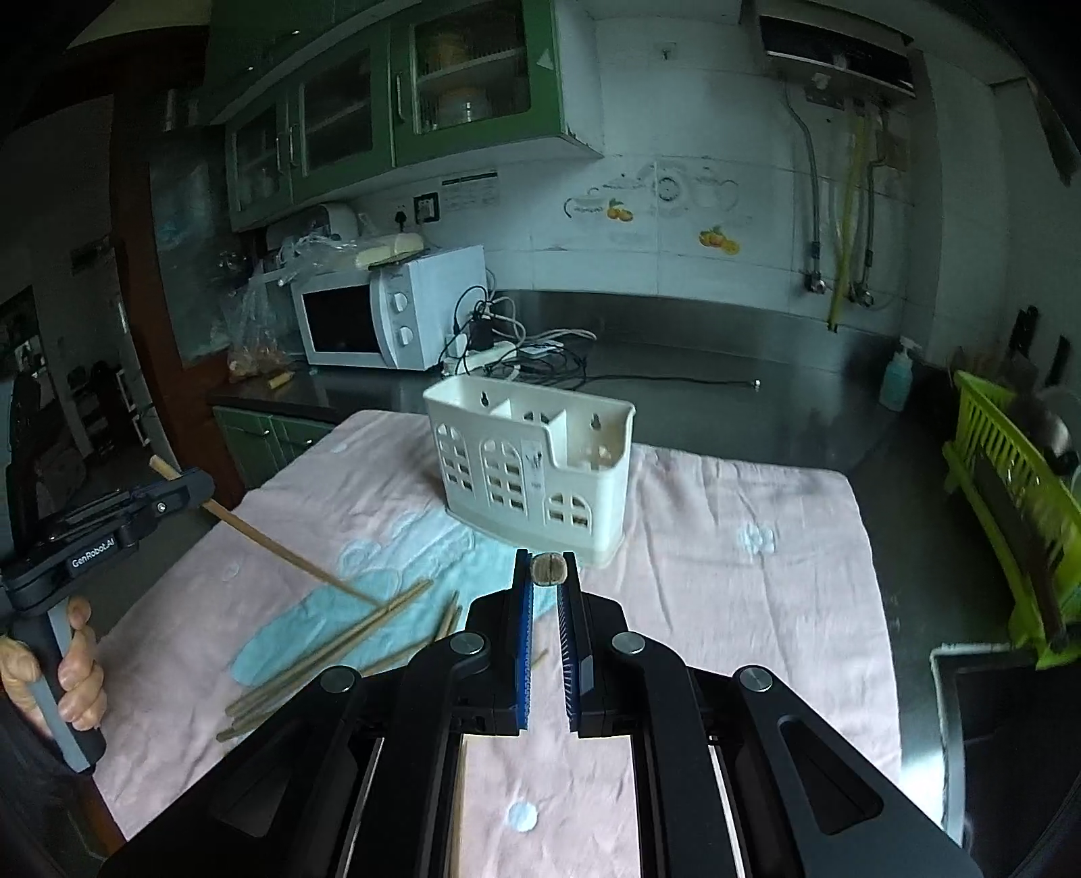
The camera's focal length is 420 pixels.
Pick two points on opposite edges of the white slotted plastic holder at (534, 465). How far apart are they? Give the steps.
Actual size ≈ 15.7 cm
Opposite edges: (510, 544), (535, 386)
Size in pixels = √((535 - 510)² + (544 - 386)²) = 160 px
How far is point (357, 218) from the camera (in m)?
1.035
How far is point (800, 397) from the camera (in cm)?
71.5
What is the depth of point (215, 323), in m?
1.064
